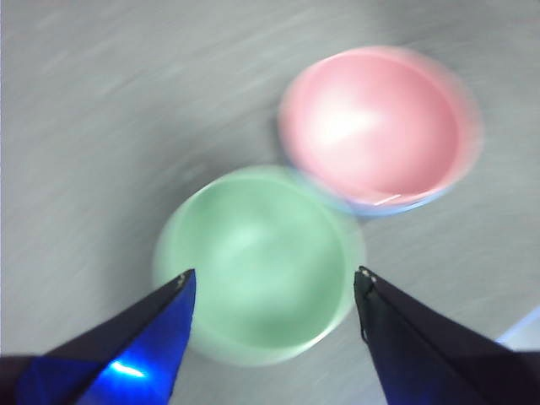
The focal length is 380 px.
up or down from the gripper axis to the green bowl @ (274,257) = down
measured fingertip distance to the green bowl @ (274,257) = 9.1 inches
